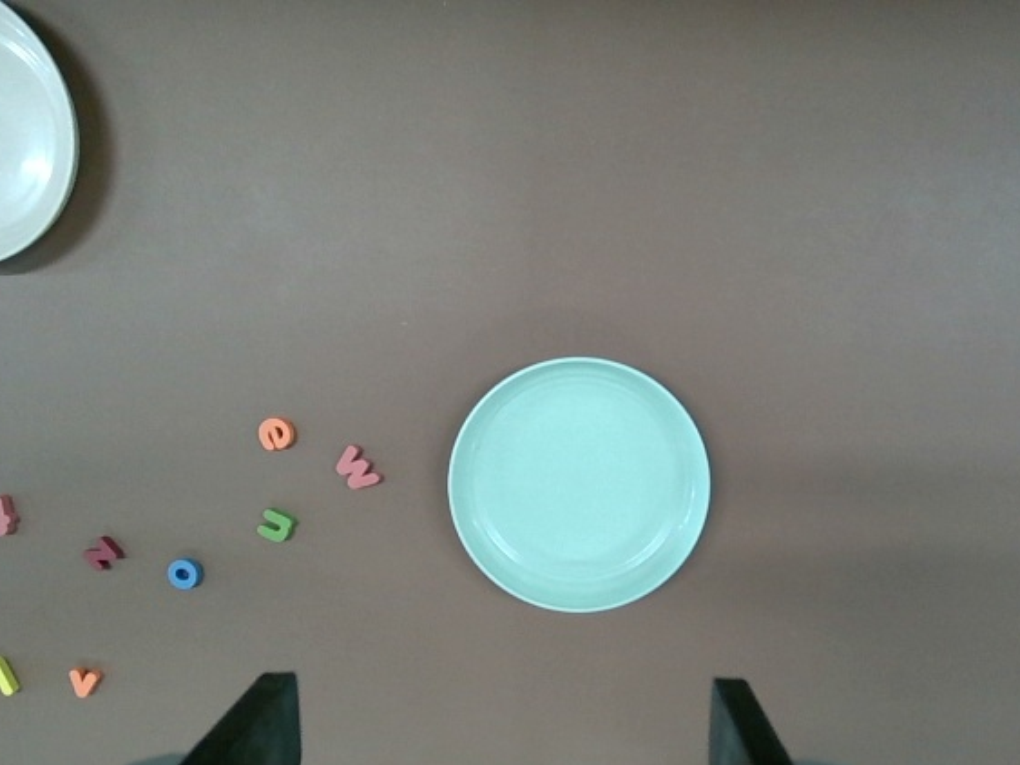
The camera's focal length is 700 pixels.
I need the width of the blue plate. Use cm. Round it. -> 20
